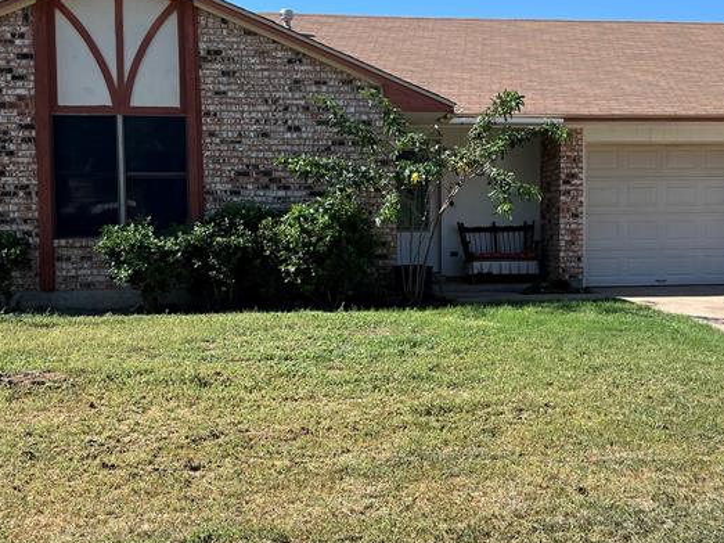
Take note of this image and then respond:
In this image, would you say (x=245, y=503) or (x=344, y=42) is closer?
(x=245, y=503)

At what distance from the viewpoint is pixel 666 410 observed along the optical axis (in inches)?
265

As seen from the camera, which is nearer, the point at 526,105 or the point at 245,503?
the point at 245,503

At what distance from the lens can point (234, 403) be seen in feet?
22.6

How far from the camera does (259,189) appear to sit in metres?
12.8

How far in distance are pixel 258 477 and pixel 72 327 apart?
5006 millimetres

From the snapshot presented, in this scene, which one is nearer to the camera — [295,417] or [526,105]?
[295,417]

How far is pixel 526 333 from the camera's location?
9421 mm

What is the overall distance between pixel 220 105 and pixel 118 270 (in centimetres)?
247

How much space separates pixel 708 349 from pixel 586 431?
9.78 feet

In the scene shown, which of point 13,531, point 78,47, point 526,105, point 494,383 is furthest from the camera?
point 526,105

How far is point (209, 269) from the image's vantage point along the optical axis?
1176 cm

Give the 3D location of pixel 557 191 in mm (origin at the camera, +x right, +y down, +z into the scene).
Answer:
(2895, -1179, 15052)

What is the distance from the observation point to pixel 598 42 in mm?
18865

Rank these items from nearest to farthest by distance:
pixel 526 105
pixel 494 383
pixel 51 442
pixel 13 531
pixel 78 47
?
1. pixel 13 531
2. pixel 51 442
3. pixel 494 383
4. pixel 78 47
5. pixel 526 105

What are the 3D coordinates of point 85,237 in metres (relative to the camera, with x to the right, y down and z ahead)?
(-3.33, -0.41, 12.67)

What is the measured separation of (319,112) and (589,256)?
5086 millimetres

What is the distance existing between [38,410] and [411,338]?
3.34 m

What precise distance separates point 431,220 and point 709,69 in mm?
5624

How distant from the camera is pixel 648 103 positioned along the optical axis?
49.7ft

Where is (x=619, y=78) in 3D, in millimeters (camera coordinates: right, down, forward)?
(4183, -3135, 16462)

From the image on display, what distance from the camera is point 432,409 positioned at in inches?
266

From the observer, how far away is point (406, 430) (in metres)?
6.32
